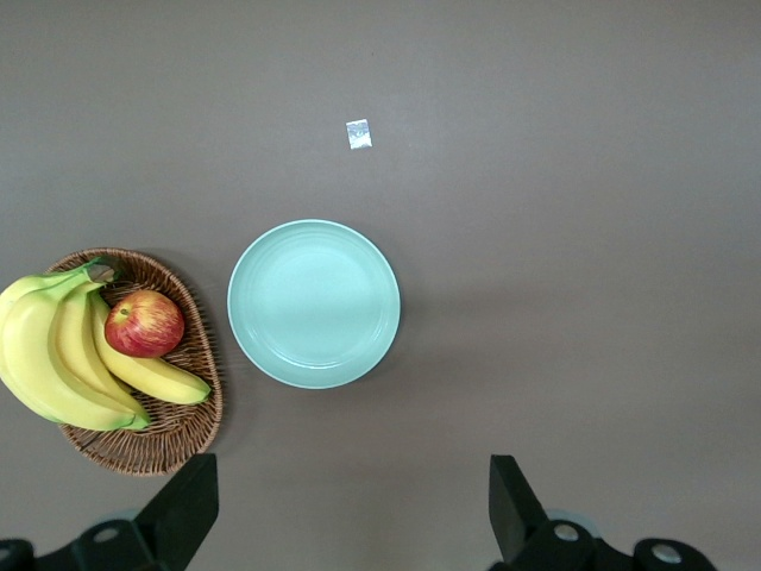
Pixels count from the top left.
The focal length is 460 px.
Operator: Is the Euclidean distance from the gripper fingertips to the red-yellow apple greater than 700 millimeters? Answer in JSON.
Robot: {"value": false}
Operator: Moving the pale mint-green plate seen at (314,303) horizontally to reach the red-yellow apple: right or left? Answer in JSON.
Robot: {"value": "left"}
Operator: On the image's horizontal axis, does the small pale scrap fall left or right of the red-yellow apple? Answer in JSON.
Robot: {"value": "right"}
Operator: Judging by the image, which way, down or up, should the red-yellow apple go to reach the small pale scrap? Answer in JSON.
Robot: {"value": "up"}
